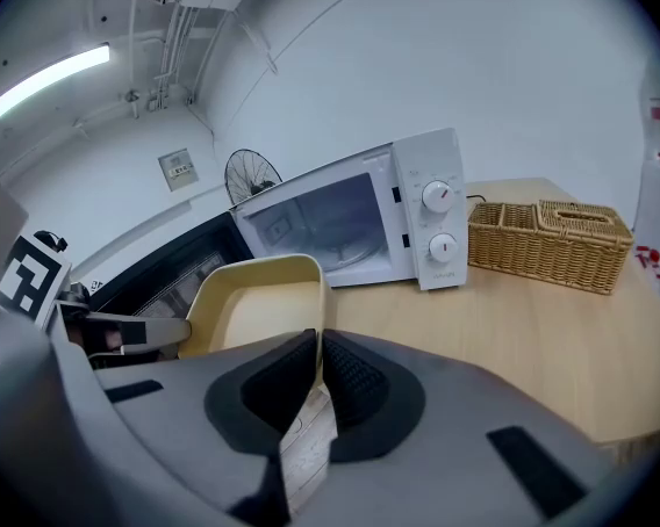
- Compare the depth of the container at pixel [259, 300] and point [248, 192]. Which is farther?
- point [248, 192]
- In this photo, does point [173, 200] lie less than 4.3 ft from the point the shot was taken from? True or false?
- false
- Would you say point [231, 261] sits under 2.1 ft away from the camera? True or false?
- true
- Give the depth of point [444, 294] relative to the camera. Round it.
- 1 ft
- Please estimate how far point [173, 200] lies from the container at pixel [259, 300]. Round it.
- 11 ft
